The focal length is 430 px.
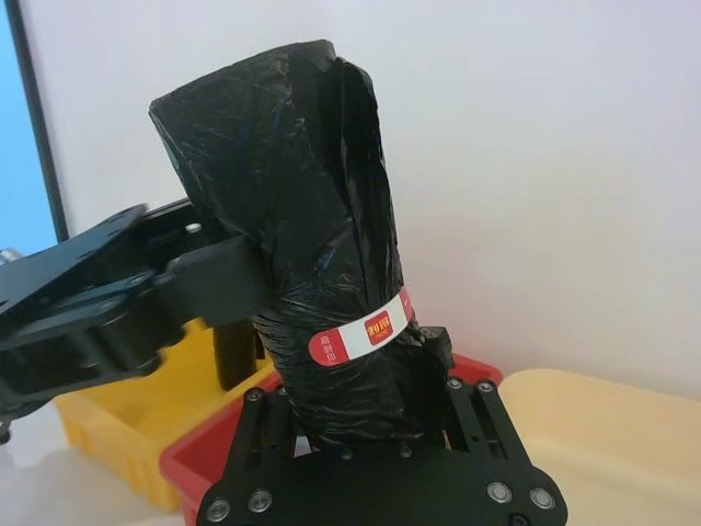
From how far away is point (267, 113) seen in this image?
90 mm

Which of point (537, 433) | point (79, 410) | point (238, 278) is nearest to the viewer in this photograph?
point (238, 278)

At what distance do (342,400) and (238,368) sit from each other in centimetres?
35.9

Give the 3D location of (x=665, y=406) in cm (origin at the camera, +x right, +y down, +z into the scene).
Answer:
(24.9, 11.4, 33.9)

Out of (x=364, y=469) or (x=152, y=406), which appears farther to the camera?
(x=152, y=406)

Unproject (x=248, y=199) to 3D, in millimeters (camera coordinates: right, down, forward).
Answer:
(-24, -15, 99)

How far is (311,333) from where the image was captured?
0.111 meters

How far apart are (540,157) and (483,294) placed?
0.144 metres

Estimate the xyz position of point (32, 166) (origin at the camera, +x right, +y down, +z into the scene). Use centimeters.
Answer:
(-59.4, -18.1, 79.1)

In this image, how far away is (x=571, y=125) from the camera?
340 millimetres

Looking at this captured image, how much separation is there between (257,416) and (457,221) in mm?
334

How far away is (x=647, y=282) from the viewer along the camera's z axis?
34.7 cm

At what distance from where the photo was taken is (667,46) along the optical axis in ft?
0.954

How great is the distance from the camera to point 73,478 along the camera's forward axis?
35.6 centimetres

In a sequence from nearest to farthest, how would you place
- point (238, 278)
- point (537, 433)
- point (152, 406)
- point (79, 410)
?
point (238, 278) → point (79, 410) → point (537, 433) → point (152, 406)

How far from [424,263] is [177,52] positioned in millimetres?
424

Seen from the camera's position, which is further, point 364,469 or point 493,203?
point 493,203

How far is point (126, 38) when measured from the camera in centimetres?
59.8

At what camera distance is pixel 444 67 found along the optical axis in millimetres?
389

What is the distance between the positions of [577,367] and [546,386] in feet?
0.175

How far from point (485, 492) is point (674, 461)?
0.351 m

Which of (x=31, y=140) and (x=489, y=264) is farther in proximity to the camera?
(x=31, y=140)

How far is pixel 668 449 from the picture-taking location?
0.344 meters
